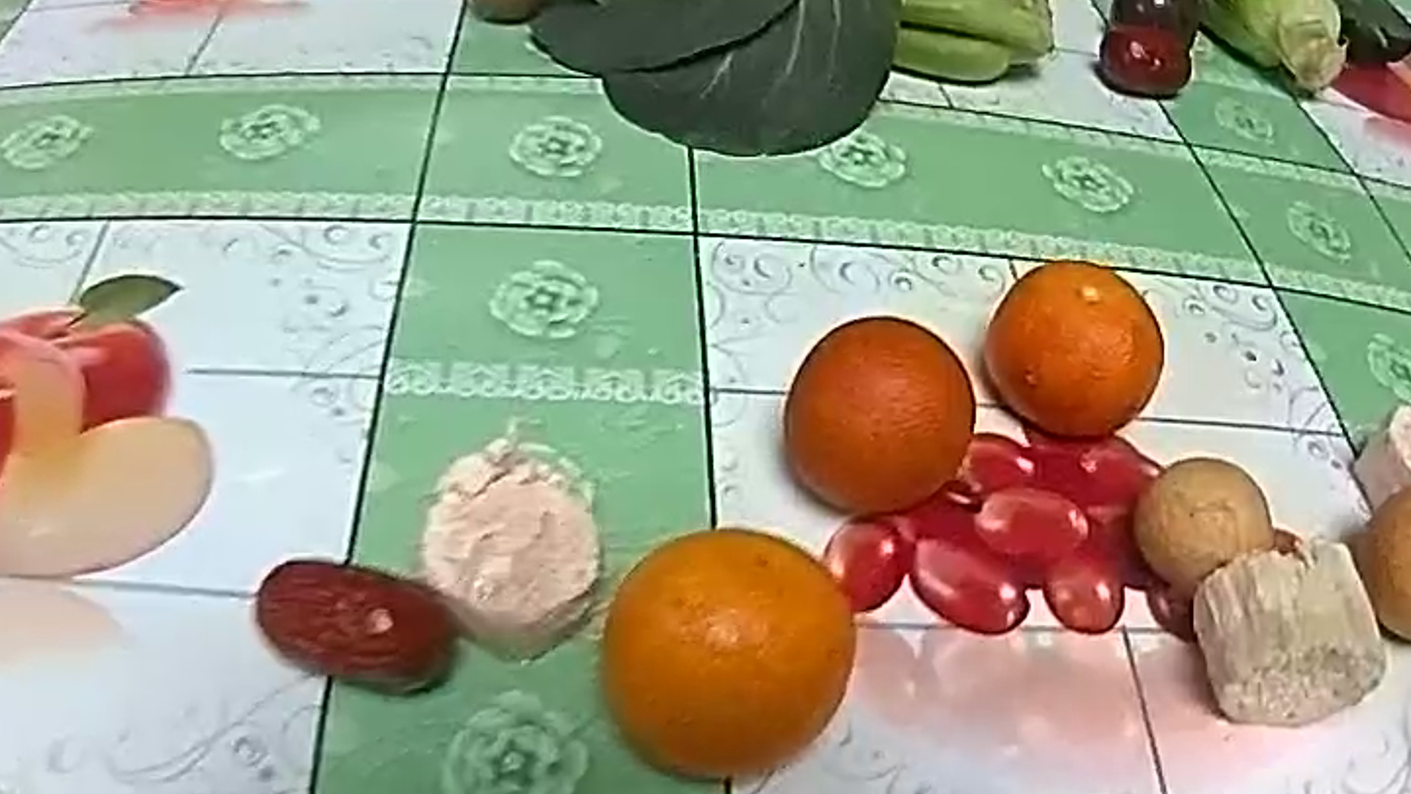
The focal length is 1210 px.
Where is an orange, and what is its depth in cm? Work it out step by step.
Pixel: (729, 634)
Endpoints: (602, 653), (853, 653)
Size in the image = 853 - 602 = 251 px
Actual size ≈ 3.3 cm
Distance from the camera = focal length · actual size / size in the image = 1210 · 3.3 / 251 = 15.9 cm
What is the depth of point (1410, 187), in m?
0.289
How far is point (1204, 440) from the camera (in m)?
0.215
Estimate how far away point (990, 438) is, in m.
0.212
